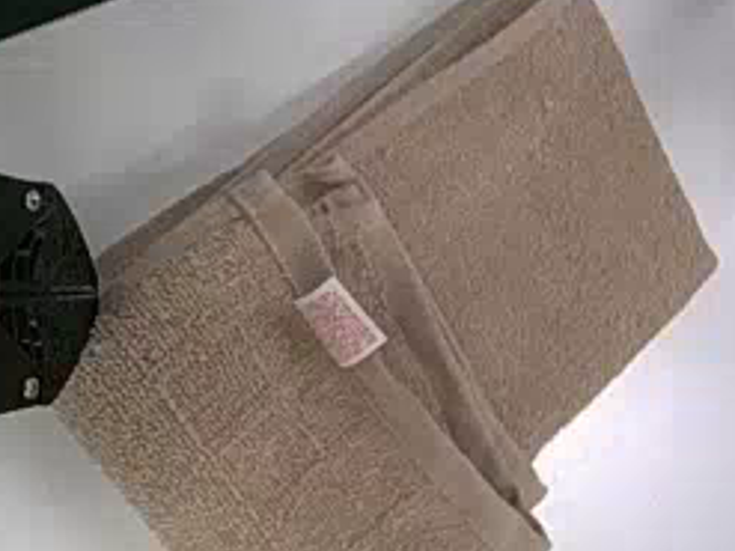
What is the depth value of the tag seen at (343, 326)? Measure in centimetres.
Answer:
I'd say 21.8 cm.
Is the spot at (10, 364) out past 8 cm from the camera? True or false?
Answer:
true
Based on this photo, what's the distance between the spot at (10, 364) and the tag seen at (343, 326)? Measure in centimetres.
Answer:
10.4 cm or so.
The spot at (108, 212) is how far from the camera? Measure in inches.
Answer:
I'd say 8.3 in.
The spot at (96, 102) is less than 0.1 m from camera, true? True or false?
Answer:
false
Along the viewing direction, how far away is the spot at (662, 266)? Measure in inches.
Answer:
Its depth is about 12.7 in.
